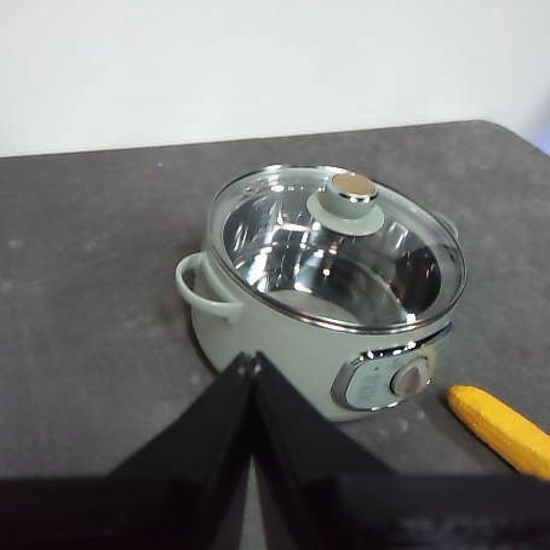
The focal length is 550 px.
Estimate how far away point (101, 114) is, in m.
0.798
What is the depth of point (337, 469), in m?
0.079
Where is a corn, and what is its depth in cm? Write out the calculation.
Position in the image: (519, 437)
Edges: (504, 461), (531, 420)
Apparent size = √((531 − 504)² + (461 − 420)²) = 49 px
Real size ≈ 4.4 cm
Distance from the camera = focal length × real size / apparent size = 550 × 4.4 / 49 = 49.4 cm
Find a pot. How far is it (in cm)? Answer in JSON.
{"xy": [325, 296], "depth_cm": 61.7}
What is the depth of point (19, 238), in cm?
64.2
